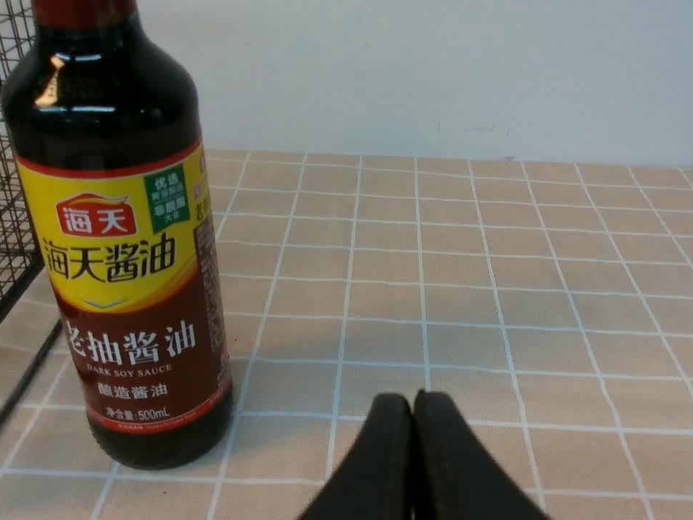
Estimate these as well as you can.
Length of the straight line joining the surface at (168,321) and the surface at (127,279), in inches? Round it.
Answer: approx. 1 in
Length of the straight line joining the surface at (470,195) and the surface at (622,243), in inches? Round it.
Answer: approx. 5 in
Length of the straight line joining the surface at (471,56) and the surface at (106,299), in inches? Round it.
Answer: approx. 15 in
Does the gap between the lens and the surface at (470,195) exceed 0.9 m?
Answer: nope
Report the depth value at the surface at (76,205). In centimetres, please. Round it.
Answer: approx. 24 cm
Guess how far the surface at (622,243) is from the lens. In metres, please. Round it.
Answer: approx. 0.48 m
